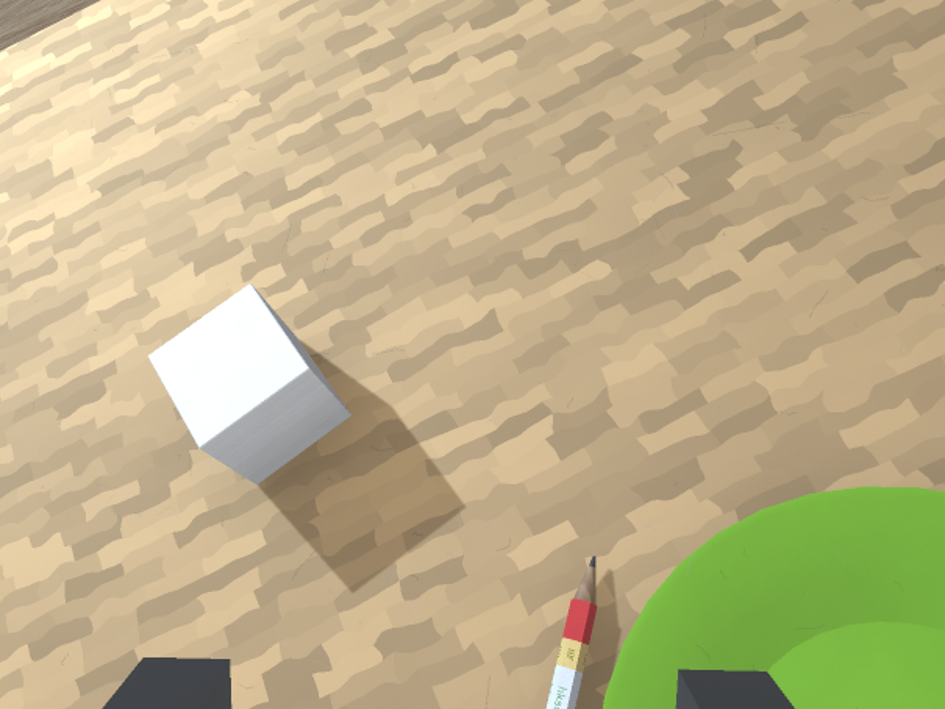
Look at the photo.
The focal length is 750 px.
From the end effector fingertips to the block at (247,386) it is 21.3 centimeters.
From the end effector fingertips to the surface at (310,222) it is 32.2 centimeters.
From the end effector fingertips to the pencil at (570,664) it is 18.4 centimeters.
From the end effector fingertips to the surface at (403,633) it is 20.4 centimeters.
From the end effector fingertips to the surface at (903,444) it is 25.3 centimeters.
